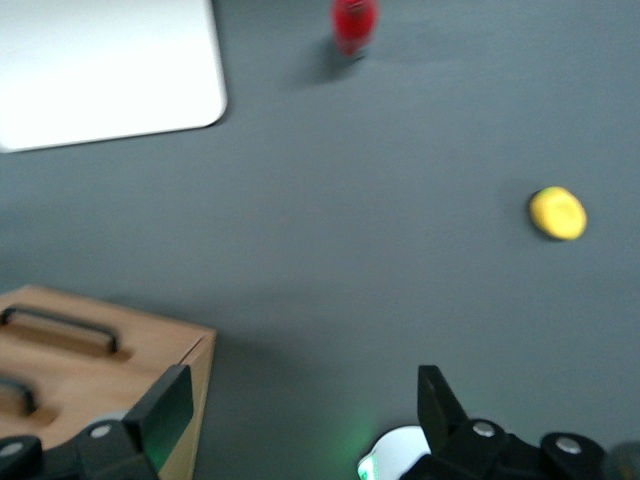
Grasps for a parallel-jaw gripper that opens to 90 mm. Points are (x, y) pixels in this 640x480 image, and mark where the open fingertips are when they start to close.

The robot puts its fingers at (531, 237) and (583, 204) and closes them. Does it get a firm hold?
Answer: Yes

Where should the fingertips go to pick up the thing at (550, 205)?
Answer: [[524, 228], [580, 196]]

